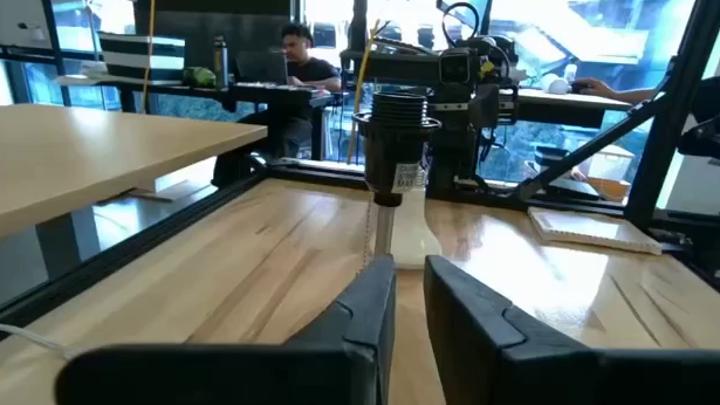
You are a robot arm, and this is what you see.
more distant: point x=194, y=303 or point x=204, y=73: point x=204, y=73
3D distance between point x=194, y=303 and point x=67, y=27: 324.4 centimeters
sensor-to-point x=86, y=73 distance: 198.2 centimeters
